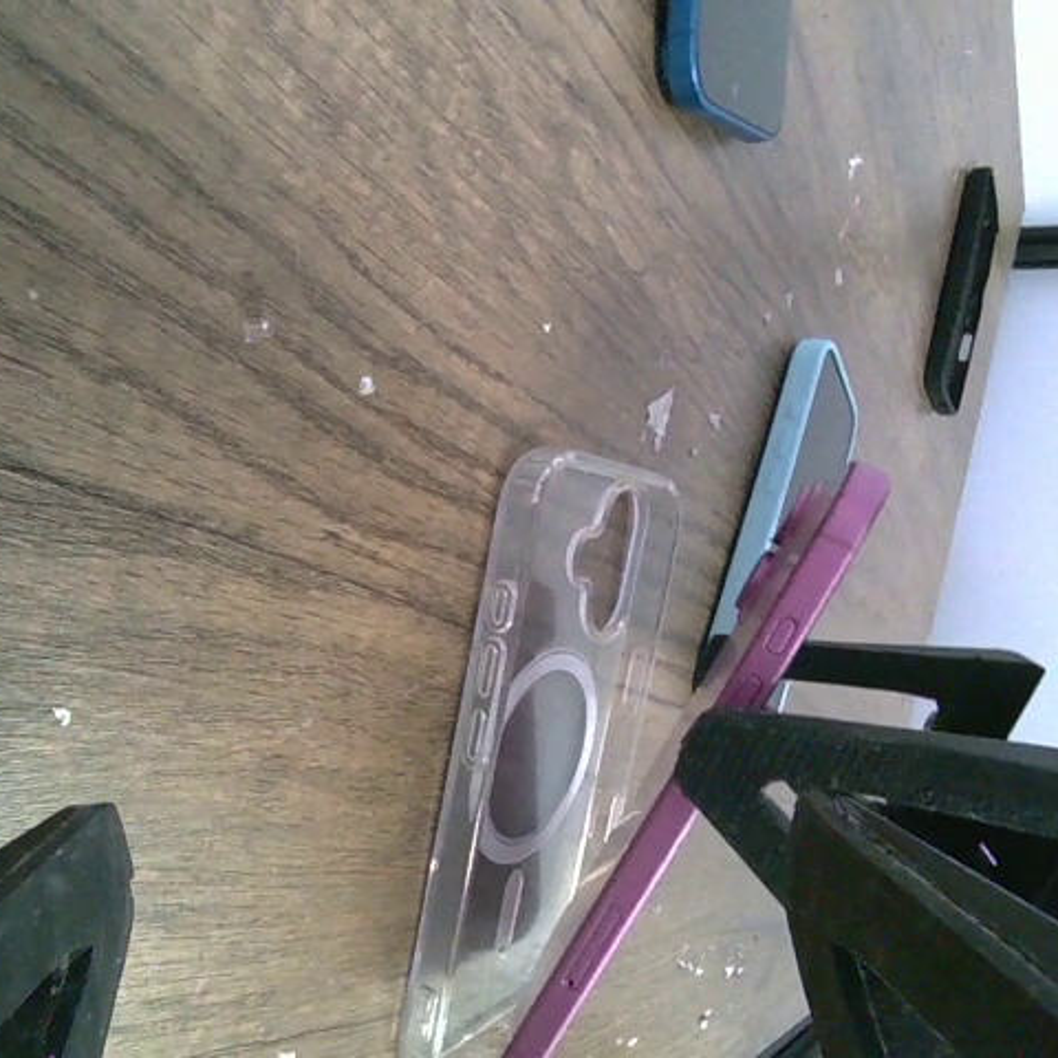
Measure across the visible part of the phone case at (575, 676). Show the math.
Real size ≈ 15.3 cm
Edges: (512, 1013), (616, 463)
Apparent size = √((616 - 512)² + (1013 - 463)²) = 560 px
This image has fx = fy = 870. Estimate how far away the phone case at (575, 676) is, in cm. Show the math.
Distance = focal length × real size / apparent size = 870 × 15.3 / 560 = 23.8 cm
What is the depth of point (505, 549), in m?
0.195
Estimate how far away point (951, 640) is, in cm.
76.9
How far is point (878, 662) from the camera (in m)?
0.215
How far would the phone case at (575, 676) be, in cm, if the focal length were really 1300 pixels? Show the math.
Distance = focal length × real size / apparent size = 1300 × 15.3 / 560 = 35.5 cm
